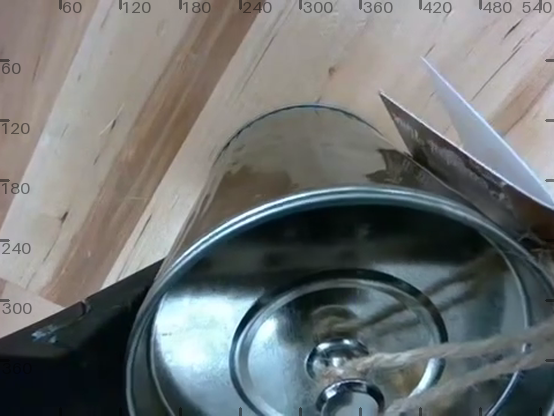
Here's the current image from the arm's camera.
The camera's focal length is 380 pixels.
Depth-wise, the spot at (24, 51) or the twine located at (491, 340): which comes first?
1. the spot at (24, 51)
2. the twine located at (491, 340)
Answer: 2
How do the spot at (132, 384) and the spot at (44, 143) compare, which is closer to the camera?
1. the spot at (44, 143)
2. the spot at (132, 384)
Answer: 2
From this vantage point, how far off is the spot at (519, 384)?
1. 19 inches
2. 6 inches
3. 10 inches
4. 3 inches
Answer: 4
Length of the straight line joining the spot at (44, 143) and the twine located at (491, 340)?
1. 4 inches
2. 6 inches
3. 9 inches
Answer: 2
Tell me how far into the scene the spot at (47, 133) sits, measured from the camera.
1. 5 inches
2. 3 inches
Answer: 1
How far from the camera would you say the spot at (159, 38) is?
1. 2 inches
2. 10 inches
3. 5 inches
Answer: 3
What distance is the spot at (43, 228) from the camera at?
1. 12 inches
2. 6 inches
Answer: 2
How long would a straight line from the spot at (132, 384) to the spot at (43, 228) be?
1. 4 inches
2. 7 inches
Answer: 1
